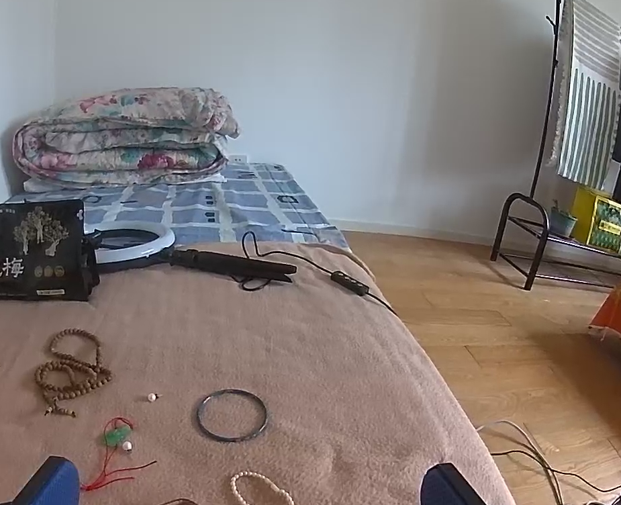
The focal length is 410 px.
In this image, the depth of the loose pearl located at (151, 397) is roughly 374 millimeters.
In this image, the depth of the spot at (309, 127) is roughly 1828 millimeters.
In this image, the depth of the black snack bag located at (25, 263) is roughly 515 millimeters.
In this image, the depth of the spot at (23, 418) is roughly 314 millimeters.
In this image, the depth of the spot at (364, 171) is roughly 1966 millimeters.
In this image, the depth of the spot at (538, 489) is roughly 700 millimeters.
